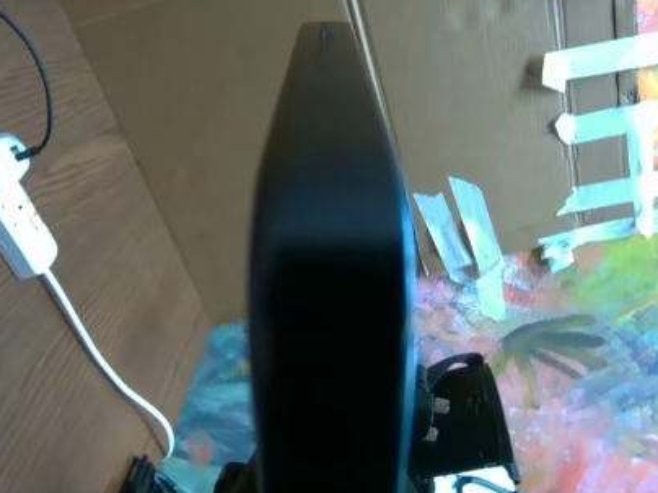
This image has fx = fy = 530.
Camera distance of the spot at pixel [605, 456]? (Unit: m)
approx. 1.258 metres
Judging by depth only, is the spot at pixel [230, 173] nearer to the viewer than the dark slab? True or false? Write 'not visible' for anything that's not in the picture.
false
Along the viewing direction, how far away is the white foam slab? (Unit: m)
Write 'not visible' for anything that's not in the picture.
not visible
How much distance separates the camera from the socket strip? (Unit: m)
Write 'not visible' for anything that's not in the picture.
approx. 0.562 metres
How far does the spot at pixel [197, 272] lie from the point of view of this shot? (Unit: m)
approx. 1.048 metres
